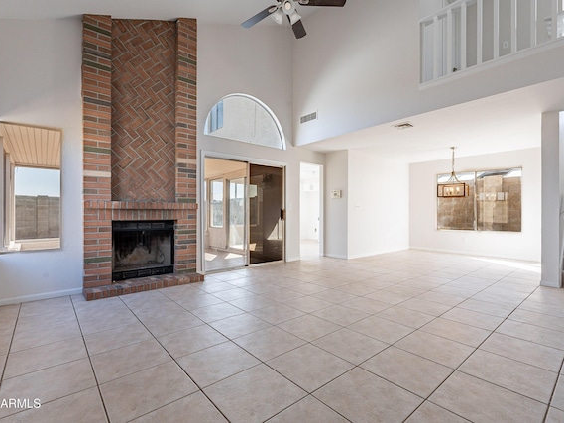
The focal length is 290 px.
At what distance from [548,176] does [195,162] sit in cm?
537

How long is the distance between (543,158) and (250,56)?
17.0 feet

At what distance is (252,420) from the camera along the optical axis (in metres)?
1.53

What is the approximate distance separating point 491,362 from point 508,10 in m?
5.56

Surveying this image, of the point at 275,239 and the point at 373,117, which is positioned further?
the point at 275,239

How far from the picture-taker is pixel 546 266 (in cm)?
424

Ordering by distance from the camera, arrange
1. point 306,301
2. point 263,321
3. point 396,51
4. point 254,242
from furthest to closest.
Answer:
point 254,242
point 396,51
point 306,301
point 263,321

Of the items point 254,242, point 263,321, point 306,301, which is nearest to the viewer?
point 263,321

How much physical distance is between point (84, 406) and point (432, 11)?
5802 mm

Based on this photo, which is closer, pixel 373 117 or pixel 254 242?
pixel 373 117

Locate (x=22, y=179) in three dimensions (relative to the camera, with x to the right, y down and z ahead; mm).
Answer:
(-3172, -386, 3582)

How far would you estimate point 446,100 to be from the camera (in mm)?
3830

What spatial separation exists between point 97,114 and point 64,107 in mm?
376

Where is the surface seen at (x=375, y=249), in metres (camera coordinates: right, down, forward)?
(2.39, 0.97, 7.36)

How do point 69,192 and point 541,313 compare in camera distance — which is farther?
point 69,192

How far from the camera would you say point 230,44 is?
207 inches

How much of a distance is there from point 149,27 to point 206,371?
4.84 m

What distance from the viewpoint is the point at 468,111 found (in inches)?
157

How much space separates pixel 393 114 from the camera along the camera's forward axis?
4.44m

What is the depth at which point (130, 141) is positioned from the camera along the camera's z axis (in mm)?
4243

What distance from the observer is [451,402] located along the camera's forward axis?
165 cm

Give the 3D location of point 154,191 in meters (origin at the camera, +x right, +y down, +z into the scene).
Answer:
(-1.95, -0.30, 4.44)

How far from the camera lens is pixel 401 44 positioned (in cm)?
434
